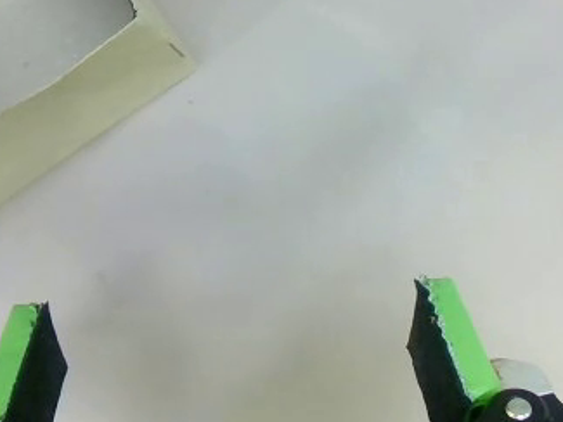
- the spot at pixel (544, 405) depth value: 9.2 cm
- farthest of the spot at pixel (491, 405) and the spot at pixel (243, 156): The spot at pixel (243, 156)
- the spot at pixel (196, 102) distance to camera: 24.4 cm
- distance camera to the spot at pixel (12, 213): 25.1 cm
- the spot at pixel (550, 135) / the spot at pixel (212, 134) distance: 13.6 cm
- the spot at pixel (212, 134) range from camera: 24.5 cm
- sensor-to-spot at pixel (550, 135) distance: 23.6 cm
